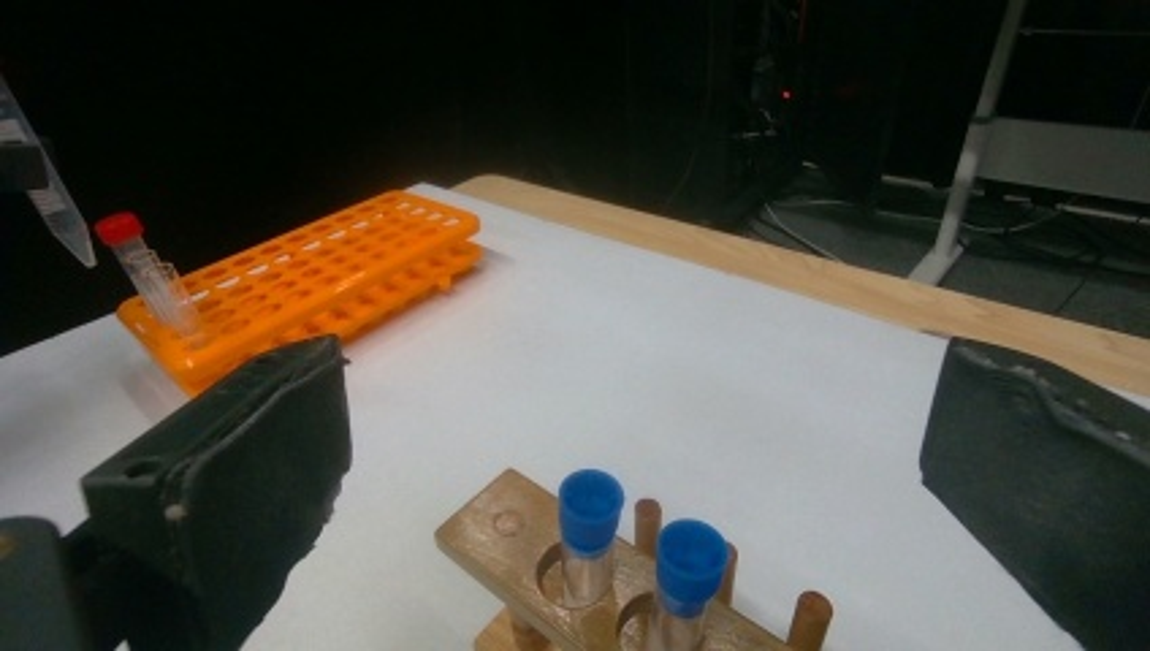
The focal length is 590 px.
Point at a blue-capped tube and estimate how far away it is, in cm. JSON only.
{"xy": [589, 489], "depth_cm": 14.8}
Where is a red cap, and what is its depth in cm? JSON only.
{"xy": [117, 226], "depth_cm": 33.4}
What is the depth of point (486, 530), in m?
0.186
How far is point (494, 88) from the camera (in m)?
1.593
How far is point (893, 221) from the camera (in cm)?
185.3
